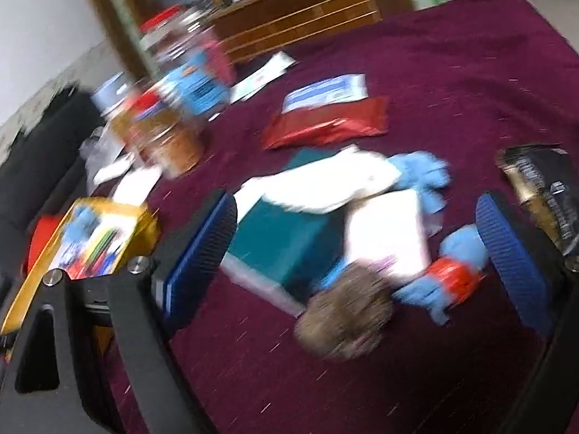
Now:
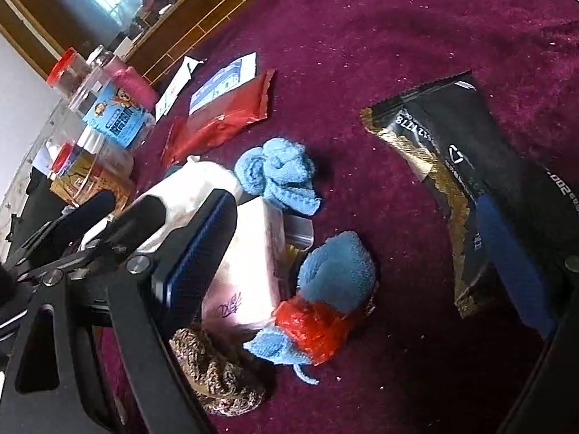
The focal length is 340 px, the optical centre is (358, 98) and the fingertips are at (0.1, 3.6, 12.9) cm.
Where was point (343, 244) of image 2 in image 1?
[473, 233]
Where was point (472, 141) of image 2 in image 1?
[569, 181]
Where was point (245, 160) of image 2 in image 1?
[399, 161]
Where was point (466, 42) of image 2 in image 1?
[554, 124]
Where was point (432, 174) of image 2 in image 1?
[530, 200]
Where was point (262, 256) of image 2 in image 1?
[415, 230]
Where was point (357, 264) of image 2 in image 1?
[482, 248]
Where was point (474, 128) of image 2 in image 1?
[570, 174]
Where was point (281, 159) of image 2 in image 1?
[428, 168]
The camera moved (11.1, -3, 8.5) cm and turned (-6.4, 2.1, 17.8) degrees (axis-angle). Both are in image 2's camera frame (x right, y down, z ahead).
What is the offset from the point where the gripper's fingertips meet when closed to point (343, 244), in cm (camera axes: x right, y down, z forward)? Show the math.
Same point in image 1: (473, 233)
Lens distortion: too large to triangulate
Estimated depth ~ 16.2 cm
Right of the camera ~ -0.8 cm
Down from the camera ~ 7.4 cm
Offset = (right, down, depth) - fingertips = (-0.8, 7.4, 16.2) - (0.1, 3.6, 12.9) = (-0.9, 3.8, 3.3) cm
Between the fingers? no
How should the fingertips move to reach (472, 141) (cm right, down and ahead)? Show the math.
Same point in image 1: (569, 181)
Lens distortion: too large to triangulate
Estimated depth ~ 14.2 cm
Right of the camera ~ 5.0 cm
Down from the camera ~ 1.9 cm
Offset = (right, down, depth) - fingertips = (5.0, 1.9, 14.2) - (0.1, 3.6, 12.9) = (4.9, -1.7, 1.3) cm
Between the fingers? no
